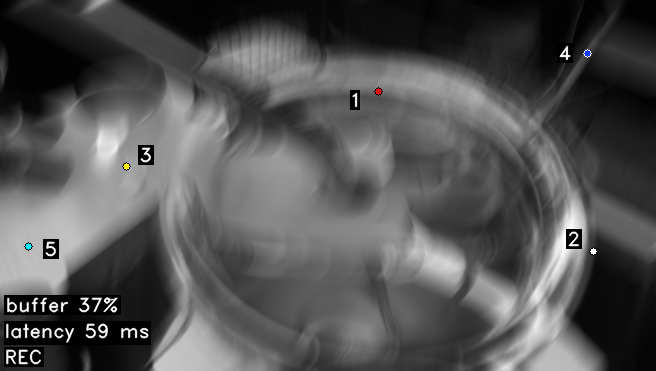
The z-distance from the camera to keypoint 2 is 7 cm.
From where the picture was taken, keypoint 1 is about 11 cm away.
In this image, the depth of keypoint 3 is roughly 37 cm.
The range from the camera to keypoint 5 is 34 cm.
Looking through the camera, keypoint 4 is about 156 cm away.
